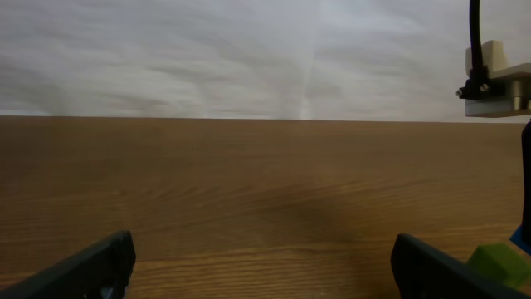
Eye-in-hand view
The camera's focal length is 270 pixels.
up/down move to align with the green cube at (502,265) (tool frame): Down by 10.3 cm
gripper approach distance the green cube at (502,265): 9.2 cm
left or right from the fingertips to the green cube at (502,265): Right
